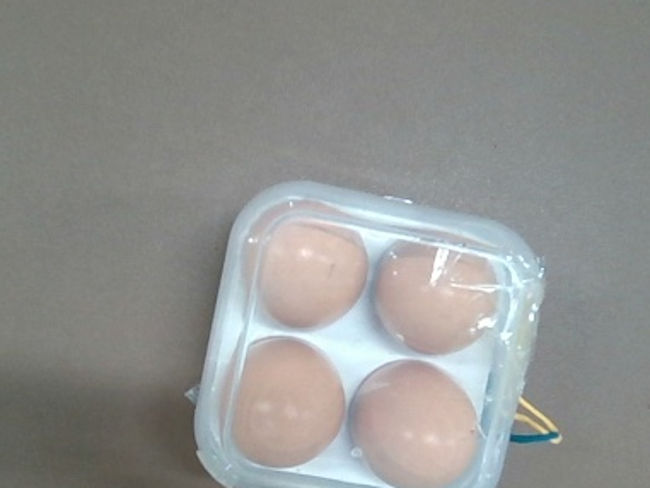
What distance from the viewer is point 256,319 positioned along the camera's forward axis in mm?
226

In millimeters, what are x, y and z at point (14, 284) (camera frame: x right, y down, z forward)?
(-118, 15, 246)

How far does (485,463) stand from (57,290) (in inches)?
6.79

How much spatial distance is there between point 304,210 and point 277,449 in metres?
0.076

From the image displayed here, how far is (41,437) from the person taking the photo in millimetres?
242

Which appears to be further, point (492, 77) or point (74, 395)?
point (492, 77)

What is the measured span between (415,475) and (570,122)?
0.158m

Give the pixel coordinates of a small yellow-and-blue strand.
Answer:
[533,424]

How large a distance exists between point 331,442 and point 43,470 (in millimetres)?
116

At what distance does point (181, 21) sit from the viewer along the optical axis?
10.32 inches

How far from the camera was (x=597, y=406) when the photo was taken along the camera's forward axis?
0.874 ft

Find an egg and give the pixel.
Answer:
(314,273)

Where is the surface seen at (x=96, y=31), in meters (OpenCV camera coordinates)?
(-0.087, -0.080, 0.258)

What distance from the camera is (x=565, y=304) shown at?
0.881 feet

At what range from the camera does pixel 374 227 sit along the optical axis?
22.5 centimetres

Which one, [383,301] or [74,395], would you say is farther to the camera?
[74,395]

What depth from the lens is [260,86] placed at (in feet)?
0.864

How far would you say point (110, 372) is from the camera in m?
0.247
